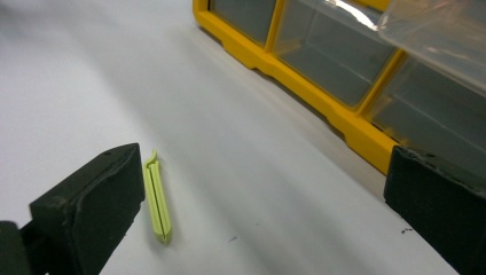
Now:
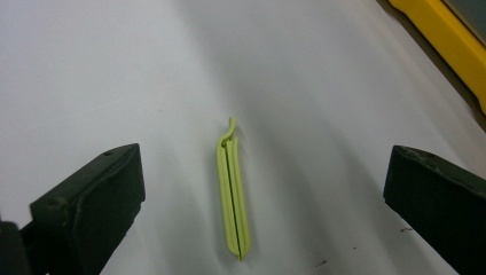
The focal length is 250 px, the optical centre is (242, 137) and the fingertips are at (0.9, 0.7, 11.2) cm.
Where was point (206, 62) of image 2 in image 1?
[136, 121]
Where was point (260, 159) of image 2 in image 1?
[179, 176]
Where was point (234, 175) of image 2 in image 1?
[156, 184]
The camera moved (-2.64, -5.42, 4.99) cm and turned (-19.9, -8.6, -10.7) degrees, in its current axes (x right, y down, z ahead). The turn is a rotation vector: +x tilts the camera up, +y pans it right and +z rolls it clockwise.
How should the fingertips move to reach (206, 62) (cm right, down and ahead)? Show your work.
In image 1: (136, 121)
Lens distortion: small
Without the rotation = (136, 121) rotated by (19.9, 8.6, 10.7) degrees = (183, 14)
Parallax in y = 14 - 62 = -48 px
Pixels from centre = 14 - 137 = -123 px
Depth = (focal length * move down - pixels from centre * move ahead) / parallax = (250 * (-5.42) - (-123) * 4.99) / (-48) = (-1355 - (-613.77)) / (-48) = -741.23 / (-48) = 15.4 cm
Right of the camera = (x - centre x) * depth / focal length = (206 - 242) * 15.4 / 250 = -2.2 cm
Down from the camera = (y - centre y) * depth / focal length = (62 - 137) * 15.4 / 250 = -4.6 cm
Offset = (right, down, depth) - fingertips = (-2.2, -4.6, 15.4) - (0.9, 0.7, 11.2) = (-3.1, -5.3, 4.2) cm
Between the fingers? no
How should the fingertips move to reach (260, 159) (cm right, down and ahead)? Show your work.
In image 1: (179, 176)
Lens distortion: small
Without the rotation = (179, 176) rotated by (19.9, 8.6, 10.7) degrees = (219, 80)
Parallax in y = 80 - 159 = -79 px
Pixels from centre = 80 - 137 = -57 px
Depth = (focal length * move down - pixels from centre * move ahead) / parallax = (250 * (-5.42) - (-57) * 4.99) / (-79) = (-1355 - (-284.43)) / (-79) = -1070.57 / (-79) = 13.6 cm
Right of the camera = (x - centre x) * depth / focal length = (260 - 242) * 13.6 / 250 = 1.0 cm
Down from the camera = (y - centre y) * depth / focal length = (159 - 137) * 13.6 / 250 = 1.2 cm
Offset = (right, down, depth) - fingertips = (1.0, 1.2, 13.6) - (0.9, 0.7, 11.2) = (0.1, 0.5, 2.4) cm
Between the fingers? no
